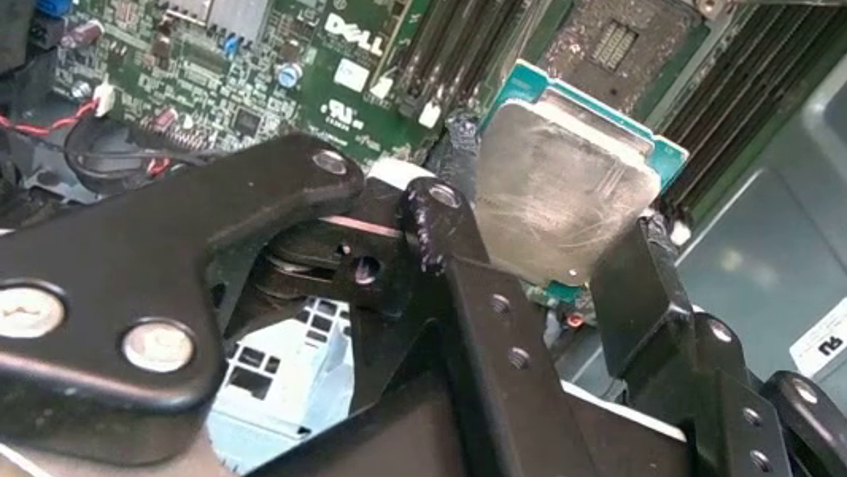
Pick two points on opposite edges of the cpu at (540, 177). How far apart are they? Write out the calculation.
Physical size ≈ 4.0 cm
Edges: (479, 142), (625, 226)
Apparent size = √((625 - 479)² + (226 - 142)²) = 168 px
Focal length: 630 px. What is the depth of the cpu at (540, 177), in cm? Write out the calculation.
Depth = focal length · physical size / apparent size = 630 · 4.0 / 168 = 15.0 cm
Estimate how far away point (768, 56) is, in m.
0.27
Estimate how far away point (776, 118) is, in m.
0.29
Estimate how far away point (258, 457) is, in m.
0.31
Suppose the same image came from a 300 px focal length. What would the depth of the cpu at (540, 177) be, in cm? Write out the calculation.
Depth = focal length · physical size / apparent size = 300 · 4.0 / 168 = 7.1 cm
